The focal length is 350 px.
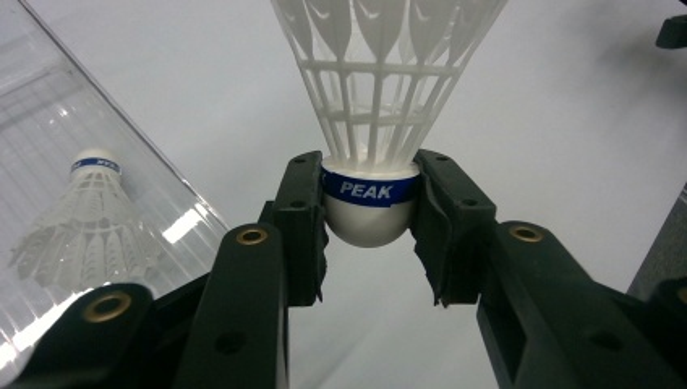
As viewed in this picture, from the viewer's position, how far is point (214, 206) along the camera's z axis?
0.235 meters

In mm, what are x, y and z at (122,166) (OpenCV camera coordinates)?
(-149, -19, 235)

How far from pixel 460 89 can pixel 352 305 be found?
0.206 metres

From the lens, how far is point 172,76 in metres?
0.269

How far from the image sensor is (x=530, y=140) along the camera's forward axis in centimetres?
29.7

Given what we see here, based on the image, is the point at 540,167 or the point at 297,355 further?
the point at 540,167

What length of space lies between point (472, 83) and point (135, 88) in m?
0.275

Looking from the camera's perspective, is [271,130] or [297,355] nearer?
[297,355]

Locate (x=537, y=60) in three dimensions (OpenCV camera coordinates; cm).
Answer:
(18.5, -12.9, 33.5)

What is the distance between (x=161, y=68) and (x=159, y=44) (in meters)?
0.025

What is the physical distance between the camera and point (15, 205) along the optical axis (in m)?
0.216

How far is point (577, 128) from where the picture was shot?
309mm

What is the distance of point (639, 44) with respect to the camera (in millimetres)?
367

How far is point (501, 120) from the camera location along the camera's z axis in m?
0.300

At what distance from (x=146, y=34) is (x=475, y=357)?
1.116ft

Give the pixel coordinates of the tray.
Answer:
(73, 153)

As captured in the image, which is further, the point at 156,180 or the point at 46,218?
the point at 156,180

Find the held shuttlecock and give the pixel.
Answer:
(373, 122)

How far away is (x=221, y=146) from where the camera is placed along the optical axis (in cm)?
25.2
